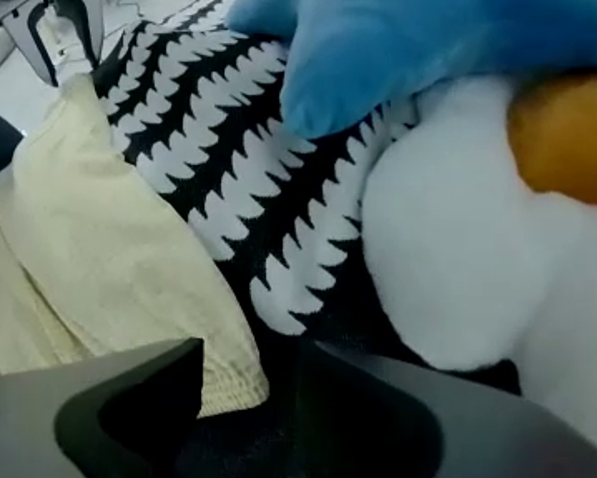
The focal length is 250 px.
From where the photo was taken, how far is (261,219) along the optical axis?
0.541 feet

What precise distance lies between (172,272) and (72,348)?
4.14 inches

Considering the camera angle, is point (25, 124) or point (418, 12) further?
point (25, 124)

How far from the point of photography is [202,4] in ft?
0.864

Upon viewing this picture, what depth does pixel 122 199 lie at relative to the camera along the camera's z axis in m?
0.163

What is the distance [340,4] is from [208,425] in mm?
260

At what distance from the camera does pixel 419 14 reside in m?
0.092

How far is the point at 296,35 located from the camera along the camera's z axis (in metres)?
0.112

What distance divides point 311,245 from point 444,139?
103 mm

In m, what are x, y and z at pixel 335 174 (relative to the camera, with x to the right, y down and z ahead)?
(0.026, -0.045, 0.174)

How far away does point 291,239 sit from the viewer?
16.4 cm

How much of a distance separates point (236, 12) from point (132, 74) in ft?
0.436

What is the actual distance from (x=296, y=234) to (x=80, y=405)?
14.1 centimetres

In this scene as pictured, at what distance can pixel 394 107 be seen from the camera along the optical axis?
0.609 feet

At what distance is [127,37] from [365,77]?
1.048 feet

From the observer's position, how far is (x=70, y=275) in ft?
0.469

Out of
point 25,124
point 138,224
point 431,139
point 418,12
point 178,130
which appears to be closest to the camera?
point 418,12

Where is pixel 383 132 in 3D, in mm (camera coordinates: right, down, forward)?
(66, -79, 181)

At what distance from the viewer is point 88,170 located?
16.8 cm

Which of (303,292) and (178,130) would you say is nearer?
(303,292)

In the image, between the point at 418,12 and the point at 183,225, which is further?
the point at 183,225

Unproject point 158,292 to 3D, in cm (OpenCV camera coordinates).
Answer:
(-8.9, 3.6, 14.6)

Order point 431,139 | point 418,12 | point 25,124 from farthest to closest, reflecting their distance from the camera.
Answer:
point 25,124 > point 431,139 > point 418,12
